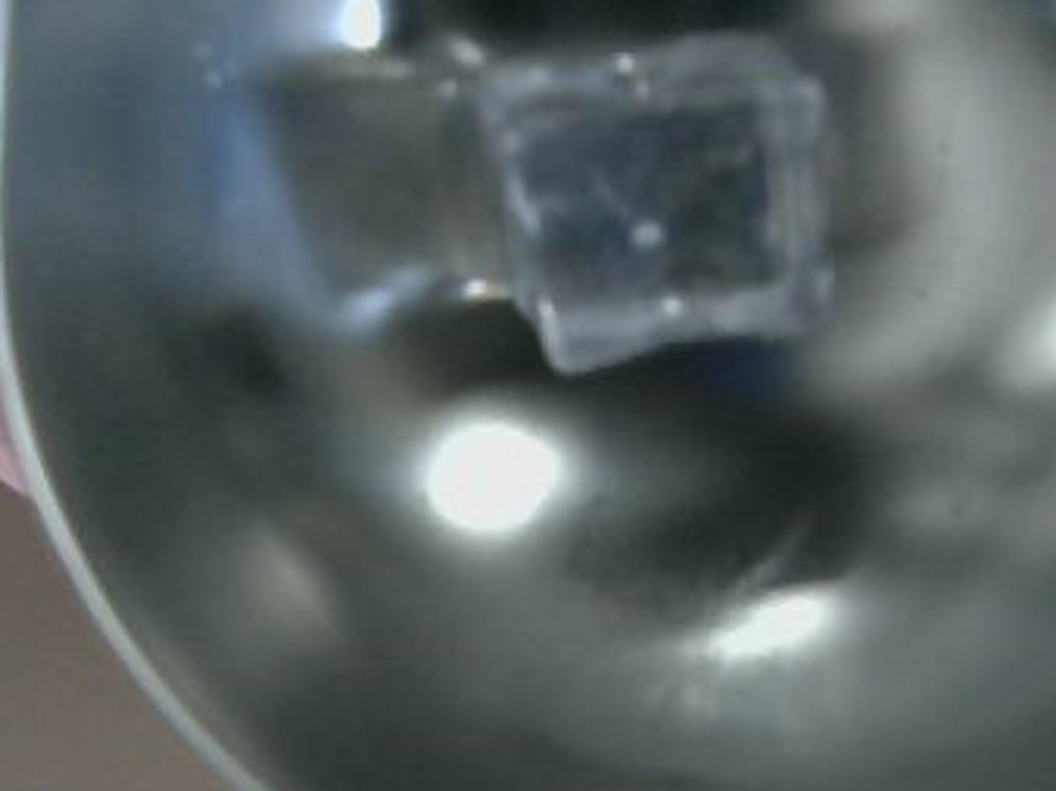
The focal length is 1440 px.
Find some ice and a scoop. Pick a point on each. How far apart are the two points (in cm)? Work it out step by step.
Ice: pixel (665, 169), depth ≈ 11.2 cm
Scoop: pixel (755, 674), depth ≈ 10.8 cm
Difference in the image plane ≈ 4.0 cm
Depth difference = 11.2 − 10.8 = 0.4 cm
Straight-line distance = √(difference in the image plane² + depth difference²) = √(4.0² + 0.4²) = 4.0 cm
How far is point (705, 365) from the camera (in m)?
0.11
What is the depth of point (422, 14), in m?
0.11
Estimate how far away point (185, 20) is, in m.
0.10
